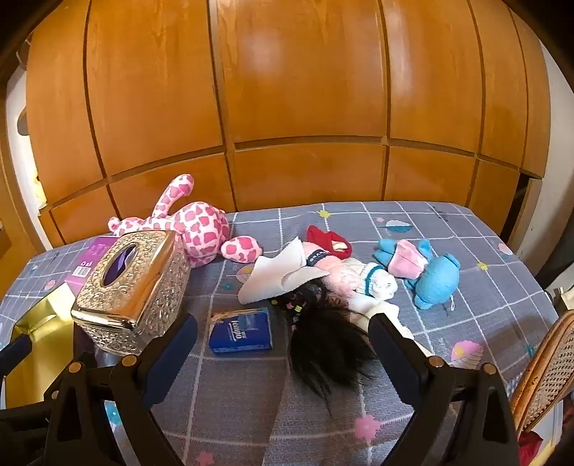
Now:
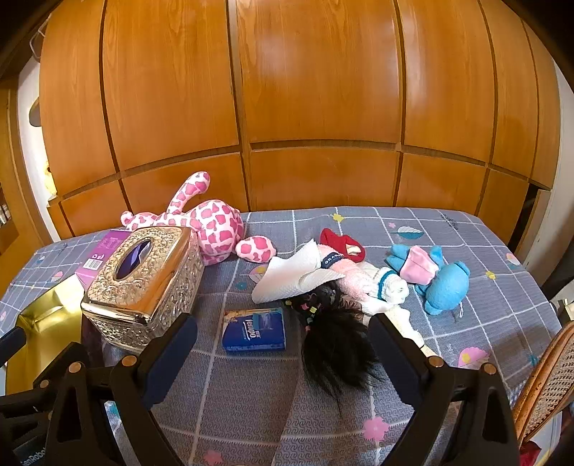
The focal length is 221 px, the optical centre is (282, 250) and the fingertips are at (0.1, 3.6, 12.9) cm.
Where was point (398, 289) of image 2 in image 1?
[385, 284]
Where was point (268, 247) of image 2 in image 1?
[253, 247]
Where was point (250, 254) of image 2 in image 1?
[236, 255]
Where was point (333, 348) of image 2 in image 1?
[319, 346]
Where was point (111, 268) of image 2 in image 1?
[98, 275]
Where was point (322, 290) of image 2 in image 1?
[308, 288]
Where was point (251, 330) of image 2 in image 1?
[237, 331]
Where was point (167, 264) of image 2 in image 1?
[151, 268]
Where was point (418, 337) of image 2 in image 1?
[408, 333]
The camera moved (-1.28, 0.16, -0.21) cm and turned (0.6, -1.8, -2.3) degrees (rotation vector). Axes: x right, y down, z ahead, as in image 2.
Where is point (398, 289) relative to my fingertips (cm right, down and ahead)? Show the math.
In image 1: (385, 284)
Lens distortion: too large to triangulate
Depth by eye ≈ 26.0 cm
Right of the camera ≈ 15.2 cm
Down from the camera ≈ 5.1 cm
From the fingertips = (right, down, depth) − fingertips = (15.2, 5.1, 26.0) − (0.1, 3.6, 12.9) = (15.1, 1.5, 13.1) cm
Would the fingertips close on that exact spot? no
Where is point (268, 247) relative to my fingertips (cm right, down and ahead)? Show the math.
In image 1: (253, 247)
Lens distortion: small
With the camera's turn undone = (253, 247) rotated by (-0.6, 1.8, 2.3) degrees = (260, 248)
Shift in x = 260 − 268 = -8 px, too small to triangulate
Depth by eye ≈ 37.8 cm
Right of the camera = (x − centre x) × depth ÷ focal length = (268 − 282) × 37.8 ÷ 221 = -2.4 cm
Down from the camera = (y − centre y) × depth ÷ focal length = (247 − 250) × 37.8 ÷ 221 = -0.5 cm
From the fingertips = (right, down, depth) − fingertips = (-2.4, -0.5, 37.8) − (0.1, 3.6, 12.9) = (-2.5, -4.1, 24.9) cm
Would the fingertips close on that exact spot? no
